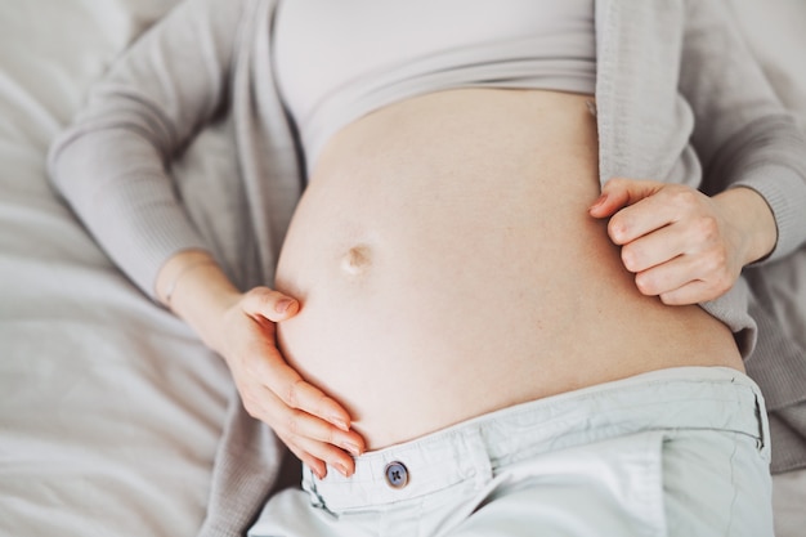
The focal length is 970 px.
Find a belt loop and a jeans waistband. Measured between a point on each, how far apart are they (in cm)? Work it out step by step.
Belt loop: pixel (762, 425), depth ≈ 76.1 cm
Jeans waistband: pixel (546, 433), depth ≈ 73.1 cm
Offset across the image ≈ 17.3 cm
Depth offset = 76.1 − 73.1 = 3.0 cm
Straight-line distance = √(offset across the image² + depth offset²) = √(17.3² + 3.0²) = 17.6 cm
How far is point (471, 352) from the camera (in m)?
0.758
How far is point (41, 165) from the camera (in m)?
1.009
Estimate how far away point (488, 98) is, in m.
0.892
